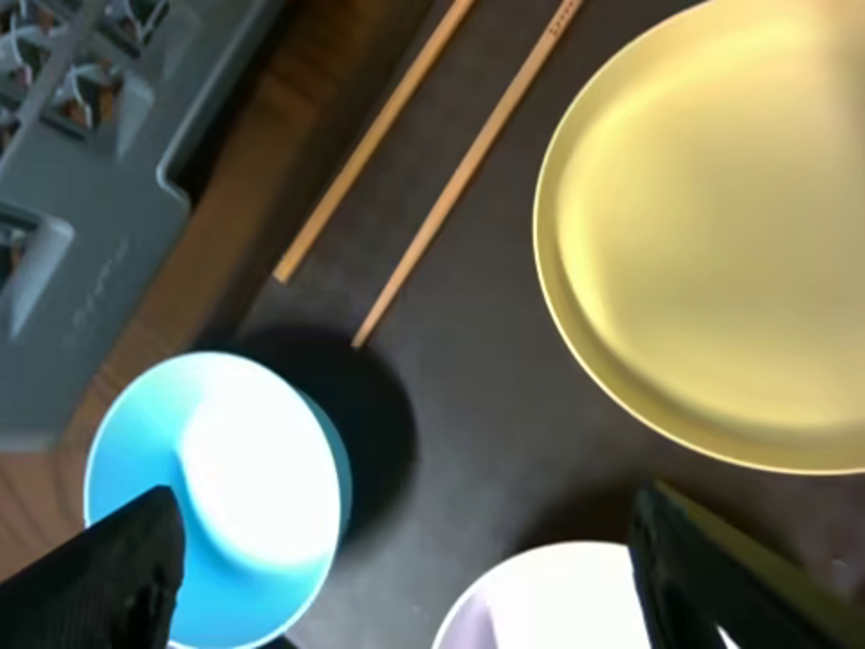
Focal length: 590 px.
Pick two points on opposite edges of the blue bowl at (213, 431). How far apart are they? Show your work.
Physical size ≈ 11.9 cm
Edge pixels: (139, 377), (308, 609)
Size in the image = √((308 - 139)² + (609 - 377)²) = 287 px
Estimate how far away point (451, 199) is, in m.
0.269
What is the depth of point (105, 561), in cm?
7.2
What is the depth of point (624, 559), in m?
0.200
